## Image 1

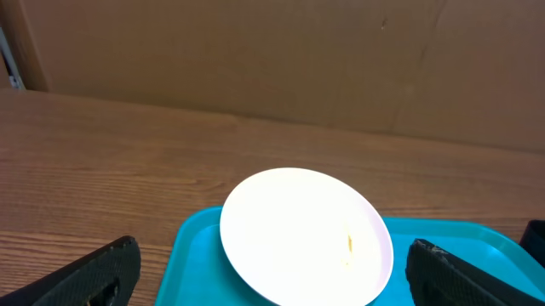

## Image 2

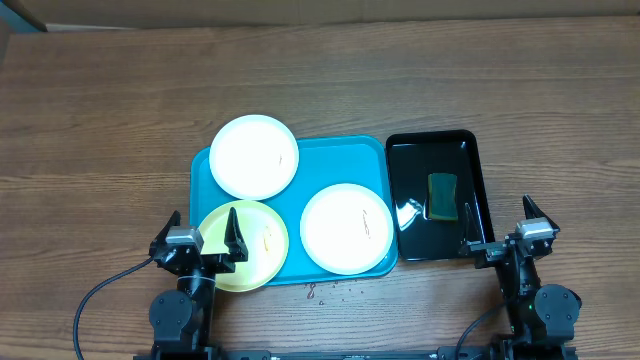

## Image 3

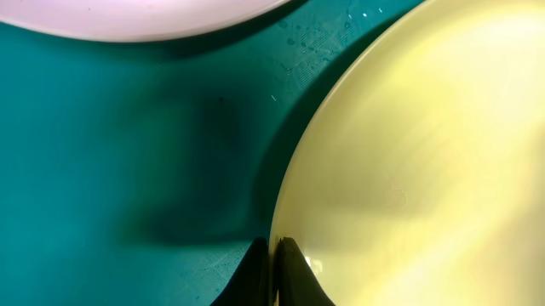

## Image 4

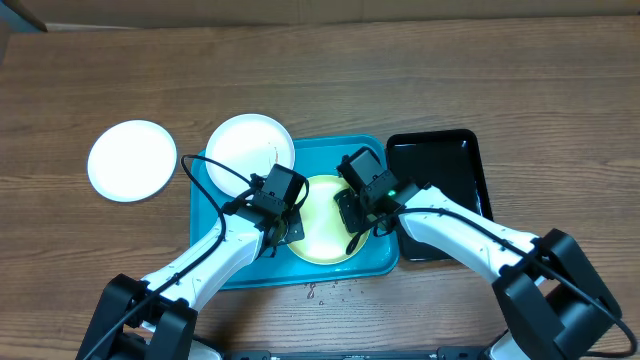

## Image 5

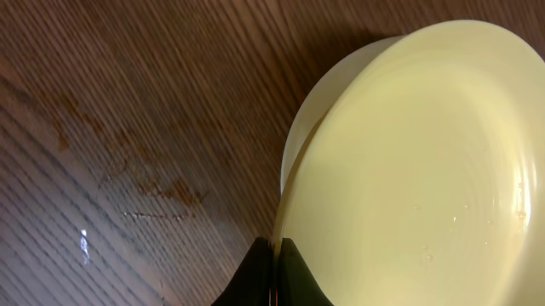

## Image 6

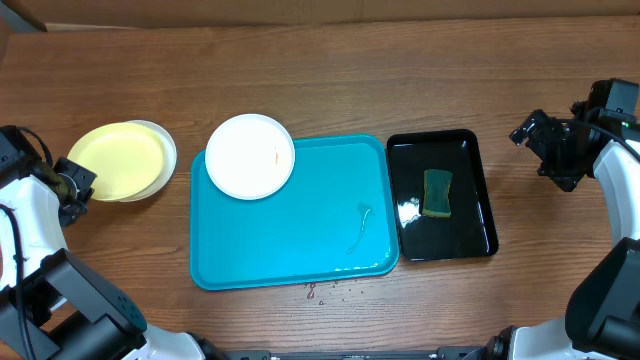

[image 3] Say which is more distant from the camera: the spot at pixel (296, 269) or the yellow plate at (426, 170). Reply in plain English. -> The yellow plate at (426, 170) is further away.
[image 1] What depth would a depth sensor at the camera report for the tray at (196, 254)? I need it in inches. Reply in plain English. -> The depth is 11.1 inches.
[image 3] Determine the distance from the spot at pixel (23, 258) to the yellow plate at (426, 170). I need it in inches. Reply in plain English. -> Just about 6.0 inches.
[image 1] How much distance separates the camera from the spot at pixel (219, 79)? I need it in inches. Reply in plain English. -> Close to 22.7 inches.
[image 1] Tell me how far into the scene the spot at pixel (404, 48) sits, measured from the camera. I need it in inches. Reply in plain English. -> Its depth is about 21.1 inches.
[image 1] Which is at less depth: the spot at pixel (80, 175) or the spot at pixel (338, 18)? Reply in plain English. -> The nearer one is the spot at pixel (80, 175).
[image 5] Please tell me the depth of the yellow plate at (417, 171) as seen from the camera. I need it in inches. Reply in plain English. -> Roughly 3.9 inches.
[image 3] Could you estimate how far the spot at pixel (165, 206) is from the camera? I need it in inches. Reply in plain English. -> 3.9 inches.
